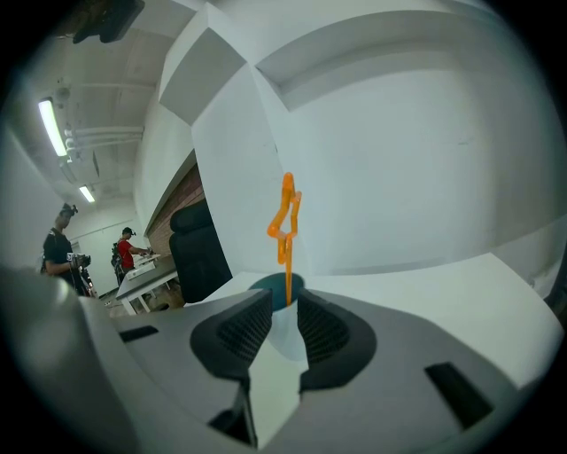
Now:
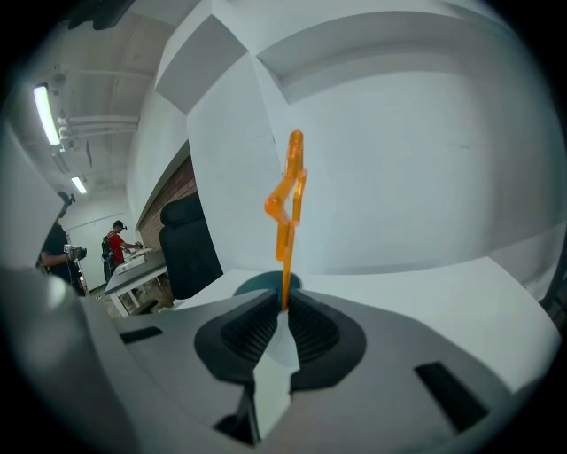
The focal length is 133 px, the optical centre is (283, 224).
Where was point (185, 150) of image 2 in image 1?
[192, 159]
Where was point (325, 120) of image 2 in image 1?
[325, 125]
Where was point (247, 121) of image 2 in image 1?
[250, 131]
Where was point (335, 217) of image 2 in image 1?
[338, 219]
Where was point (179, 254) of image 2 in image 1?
[189, 259]
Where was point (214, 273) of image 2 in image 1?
[224, 277]
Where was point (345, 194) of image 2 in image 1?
[348, 196]
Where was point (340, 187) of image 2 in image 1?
[342, 189]
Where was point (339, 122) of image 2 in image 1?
[338, 126]
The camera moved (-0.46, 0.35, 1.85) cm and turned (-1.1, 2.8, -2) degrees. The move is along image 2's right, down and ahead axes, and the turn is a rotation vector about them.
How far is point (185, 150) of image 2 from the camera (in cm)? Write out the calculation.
In image 1: (192, 159)
Lens distortion: too large to triangulate
Estimated depth ≈ 62.9 cm
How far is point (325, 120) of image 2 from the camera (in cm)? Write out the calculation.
In image 1: (325, 125)
Lens distortion: too large to triangulate
Estimated depth ≈ 37.0 cm
